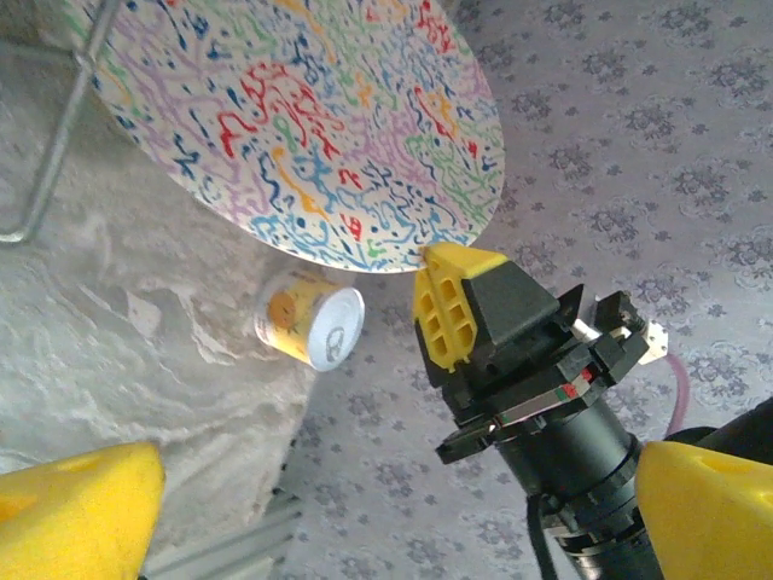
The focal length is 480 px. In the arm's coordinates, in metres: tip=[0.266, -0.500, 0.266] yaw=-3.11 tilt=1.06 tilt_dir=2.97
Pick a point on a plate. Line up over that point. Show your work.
Plate: pixel (333, 123)
Going straight down, the gripper lands: left of the image
Error right in the image ≈ 0.158 m
Error up in the image ≈ 0.008 m
Image right, in the arm's axes = (cos(yaw), sin(yaw)) = (cos(-3.11), sin(-3.11)) = (-1.000, -0.032)
Image up, in the arm's axes = (-sin(yaw), cos(yaw)) = (0.032, -1.000)
Move = error right * image right + error up * image up = 0.158 * (-1.000, -0.032) + 0.008 * (0.032, -1.000) = (-0.158, -0.013) m
New position = tip + move = (0.266, -0.500) + (-0.158, -0.013) = (0.108, -0.513) m
Distance to move = sqrt((-0.158)^2 + (-0.013)^2) = 0.159 m
Lined up before moving (within 0.02 m)? 0.159 >= 0.02, so no
